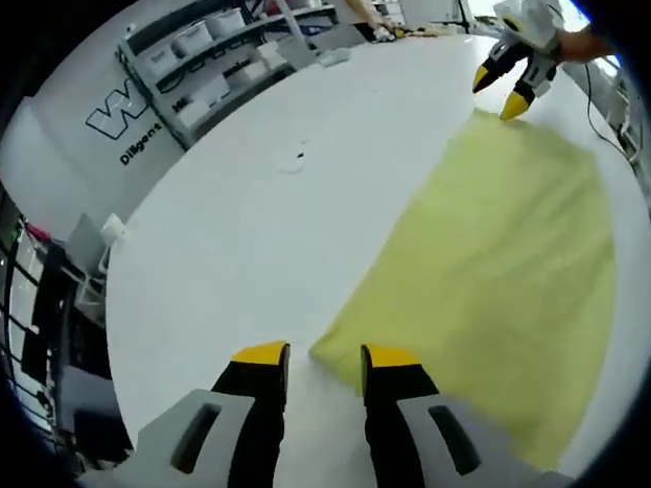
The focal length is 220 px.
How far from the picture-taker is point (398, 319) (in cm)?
13.2

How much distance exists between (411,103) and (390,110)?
4.1cm

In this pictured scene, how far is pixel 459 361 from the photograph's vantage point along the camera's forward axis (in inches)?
4.03

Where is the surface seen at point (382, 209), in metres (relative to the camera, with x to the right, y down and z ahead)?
(0.050, -0.030, 0.189)

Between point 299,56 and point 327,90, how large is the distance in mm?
1467

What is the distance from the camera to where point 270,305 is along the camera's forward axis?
0.572 feet

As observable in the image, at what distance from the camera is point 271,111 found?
47.7cm

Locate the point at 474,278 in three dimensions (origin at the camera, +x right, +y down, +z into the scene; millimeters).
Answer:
(102, 23, 126)

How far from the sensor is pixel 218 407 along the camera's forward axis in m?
0.053

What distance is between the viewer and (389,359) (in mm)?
88

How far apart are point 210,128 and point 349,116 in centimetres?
225.0

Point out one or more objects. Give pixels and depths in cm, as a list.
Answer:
- white table (259, 215): 24.3 cm
- pale yellow garment (489, 278): 12.2 cm

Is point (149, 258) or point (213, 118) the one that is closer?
point (149, 258)

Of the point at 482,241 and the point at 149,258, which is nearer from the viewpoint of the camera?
the point at 482,241

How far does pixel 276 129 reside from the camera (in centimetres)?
38.4

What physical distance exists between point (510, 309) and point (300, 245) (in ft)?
0.586

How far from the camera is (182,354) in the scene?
173 mm

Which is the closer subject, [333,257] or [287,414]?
[287,414]
